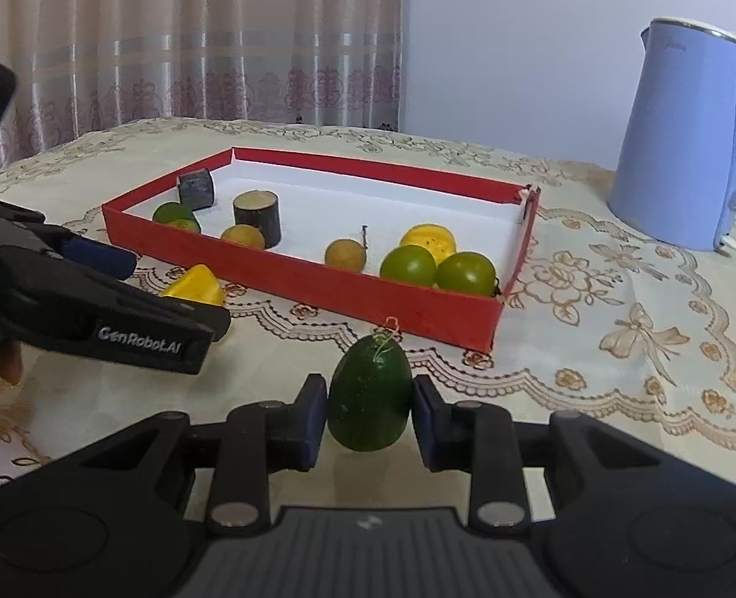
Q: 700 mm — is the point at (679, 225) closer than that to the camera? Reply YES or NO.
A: YES.
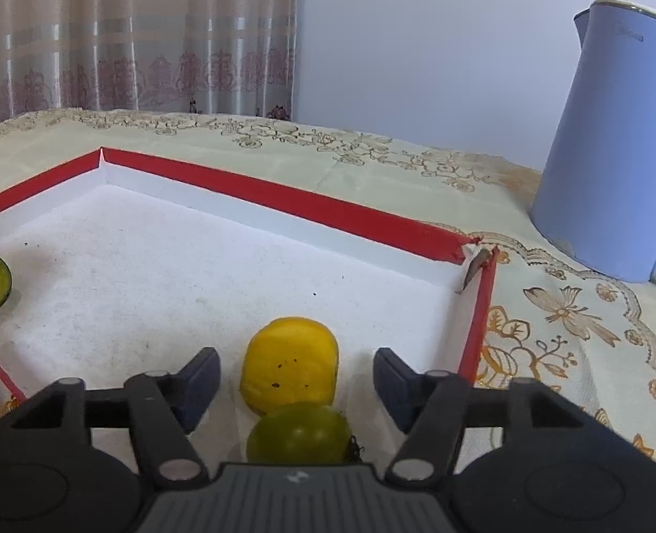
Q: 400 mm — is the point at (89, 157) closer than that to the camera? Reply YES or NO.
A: YES.
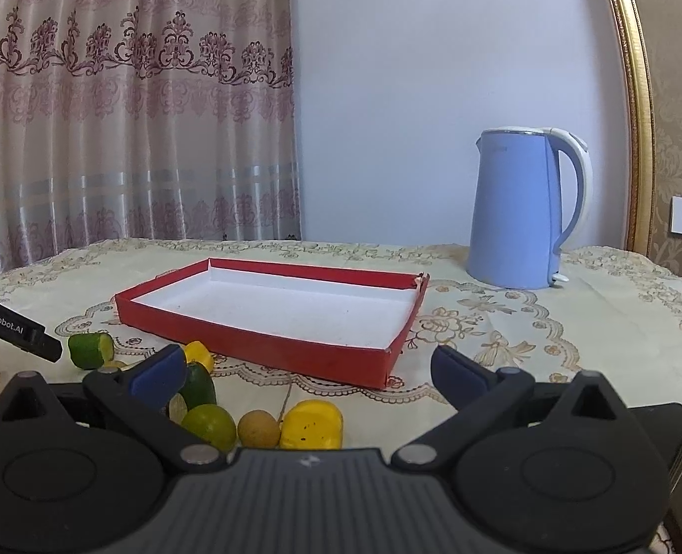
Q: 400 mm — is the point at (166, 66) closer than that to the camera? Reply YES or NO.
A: NO.
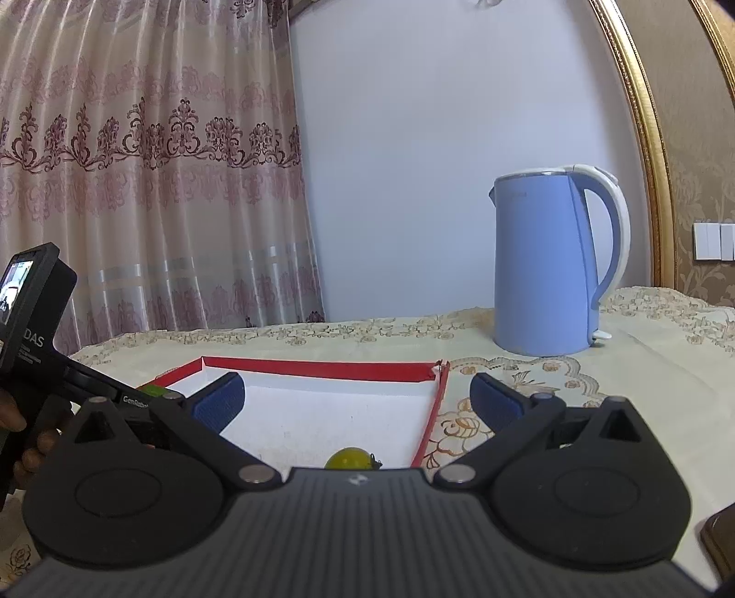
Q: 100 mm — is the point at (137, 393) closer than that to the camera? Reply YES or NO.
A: NO.
